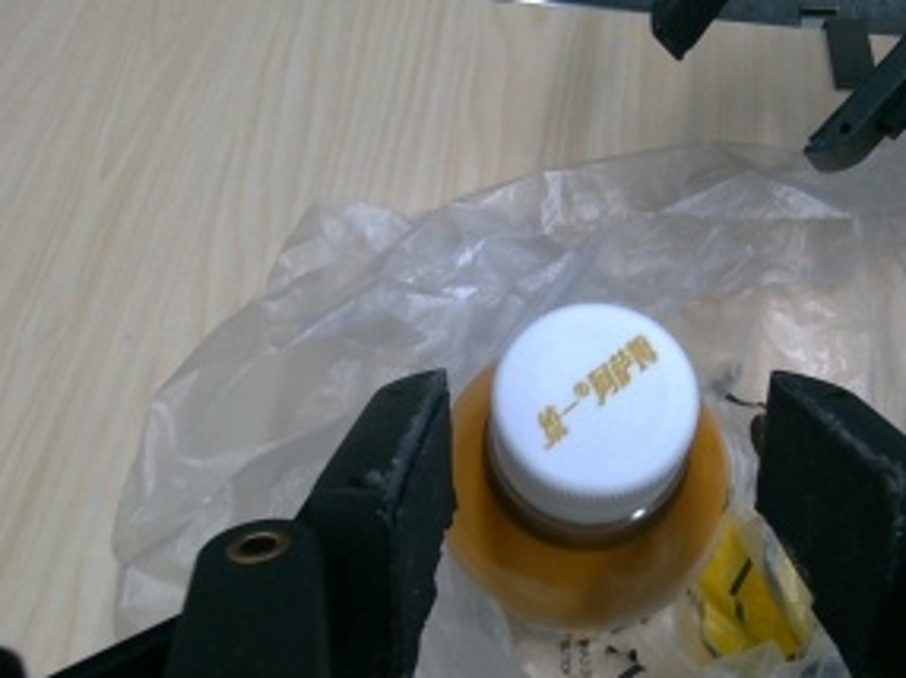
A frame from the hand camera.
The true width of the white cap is 25 mm.
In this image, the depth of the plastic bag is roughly 270 mm.
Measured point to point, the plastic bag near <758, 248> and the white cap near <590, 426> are 203 mm apart.
